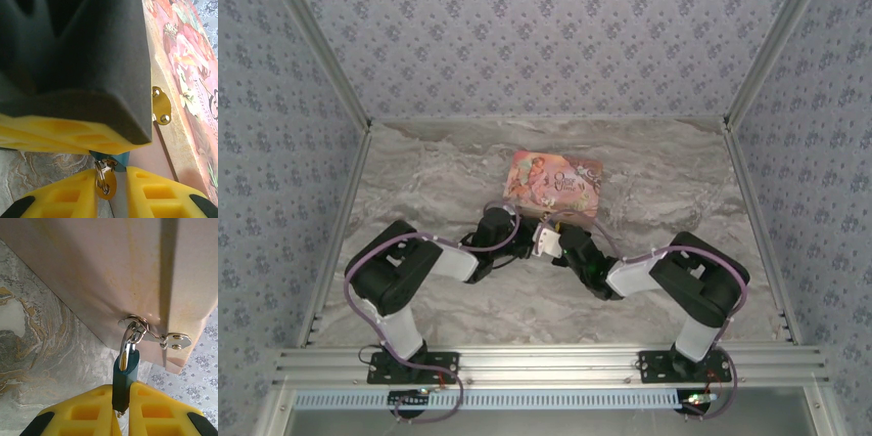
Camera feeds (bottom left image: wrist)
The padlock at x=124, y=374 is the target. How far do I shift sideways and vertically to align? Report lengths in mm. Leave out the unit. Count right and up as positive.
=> +2, +18
